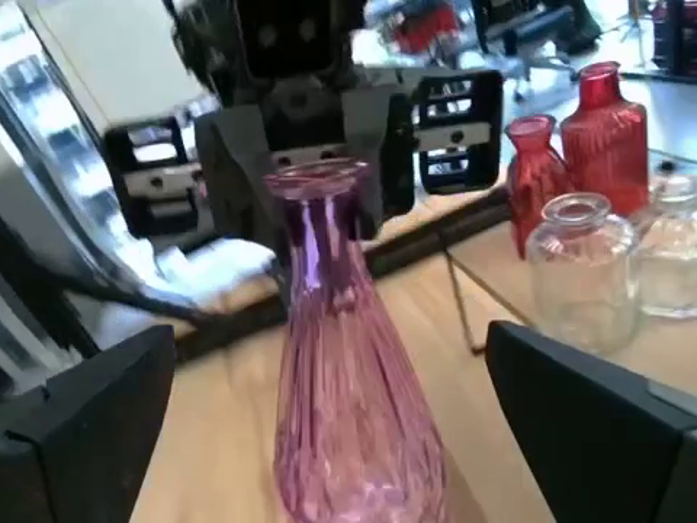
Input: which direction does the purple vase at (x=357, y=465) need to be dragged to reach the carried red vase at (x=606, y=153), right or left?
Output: right
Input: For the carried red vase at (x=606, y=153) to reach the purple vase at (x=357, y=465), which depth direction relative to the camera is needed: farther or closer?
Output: closer
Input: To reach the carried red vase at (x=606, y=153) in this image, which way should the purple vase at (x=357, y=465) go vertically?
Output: up
